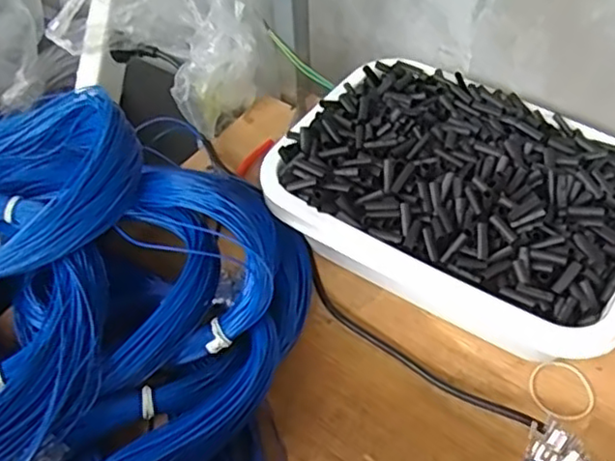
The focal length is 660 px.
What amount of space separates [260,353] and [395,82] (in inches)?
10.41

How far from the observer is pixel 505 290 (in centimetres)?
44.9

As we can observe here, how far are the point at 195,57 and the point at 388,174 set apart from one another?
0.260 metres

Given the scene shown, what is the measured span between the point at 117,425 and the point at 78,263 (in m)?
0.119

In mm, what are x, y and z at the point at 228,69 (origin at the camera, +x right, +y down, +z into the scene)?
(-77, -159, 656)

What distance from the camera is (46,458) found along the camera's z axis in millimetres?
428

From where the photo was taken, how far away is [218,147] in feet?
2.220

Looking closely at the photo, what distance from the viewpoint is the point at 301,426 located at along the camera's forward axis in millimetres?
474

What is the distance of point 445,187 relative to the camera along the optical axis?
1.615ft

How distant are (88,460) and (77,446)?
15 millimetres

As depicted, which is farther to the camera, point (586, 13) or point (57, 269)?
point (586, 13)

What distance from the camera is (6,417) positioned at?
421mm

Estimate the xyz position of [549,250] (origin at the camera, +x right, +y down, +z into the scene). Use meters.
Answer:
(0.172, 0.014, 0.458)

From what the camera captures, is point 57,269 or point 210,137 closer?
point 57,269

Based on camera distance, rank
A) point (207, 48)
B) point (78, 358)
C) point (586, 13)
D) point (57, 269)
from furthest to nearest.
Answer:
point (207, 48) > point (586, 13) > point (57, 269) > point (78, 358)

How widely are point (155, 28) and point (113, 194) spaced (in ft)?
0.984

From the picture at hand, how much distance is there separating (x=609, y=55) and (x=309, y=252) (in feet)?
1.006

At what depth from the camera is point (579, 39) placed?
0.558 metres

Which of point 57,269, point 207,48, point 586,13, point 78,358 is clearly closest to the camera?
point 78,358

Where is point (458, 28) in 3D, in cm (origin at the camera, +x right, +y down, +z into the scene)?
(14.6, -19.5, 63.0)

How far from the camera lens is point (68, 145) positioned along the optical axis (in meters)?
0.576

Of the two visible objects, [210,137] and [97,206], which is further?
[210,137]

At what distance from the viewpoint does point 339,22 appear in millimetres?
719
